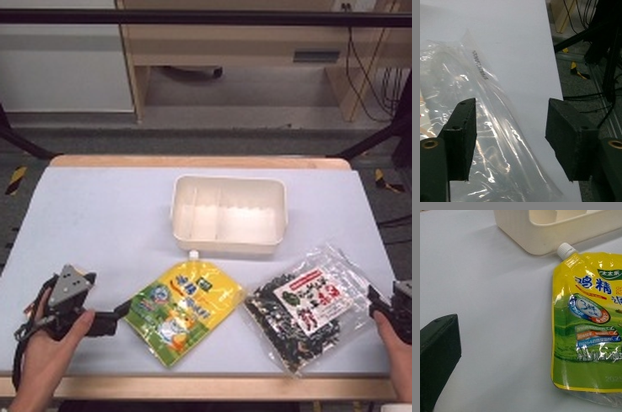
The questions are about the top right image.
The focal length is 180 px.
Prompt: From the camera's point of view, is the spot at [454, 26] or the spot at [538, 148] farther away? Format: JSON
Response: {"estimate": "spot at [454, 26]"}

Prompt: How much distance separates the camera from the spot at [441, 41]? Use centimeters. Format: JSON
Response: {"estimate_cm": 22.7}

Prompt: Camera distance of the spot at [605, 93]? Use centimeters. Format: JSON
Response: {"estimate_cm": 119.2}

